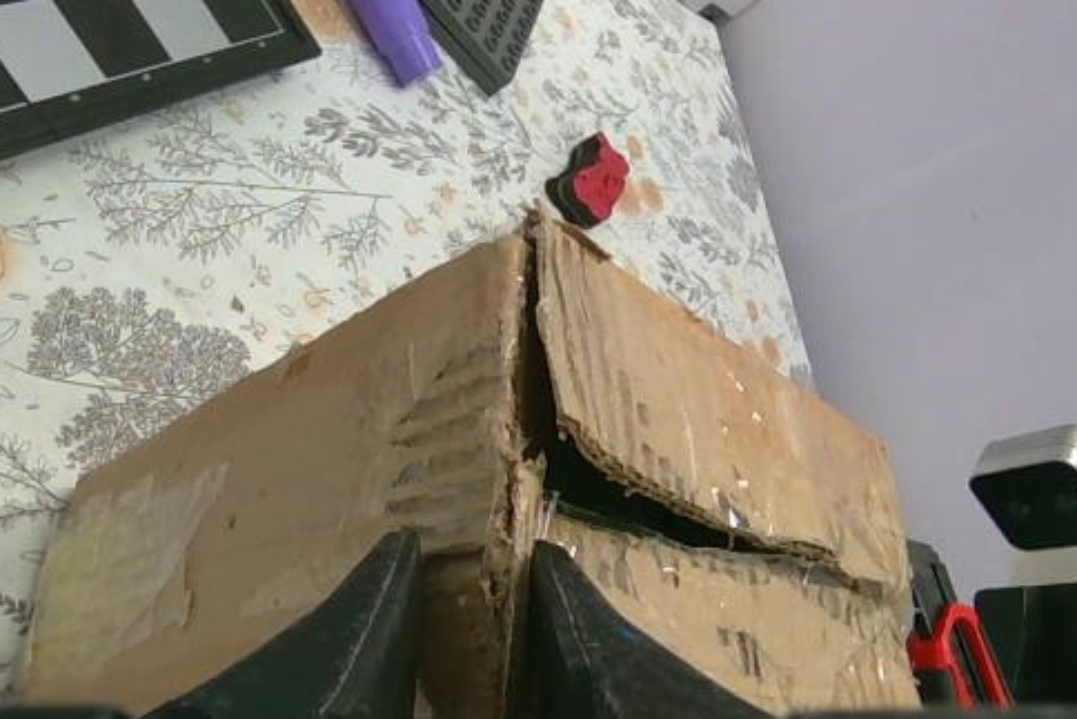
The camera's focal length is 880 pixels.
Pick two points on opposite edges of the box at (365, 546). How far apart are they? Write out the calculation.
True size ~ 25.2 cm
Edge pixels: (31, 629), (856, 426)
Size in the image = sqrt((856 - 31)**2 + (629 - 426)**2) = 850 px
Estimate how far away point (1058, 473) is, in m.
0.315
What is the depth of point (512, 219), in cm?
53.6
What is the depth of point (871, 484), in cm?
25.0
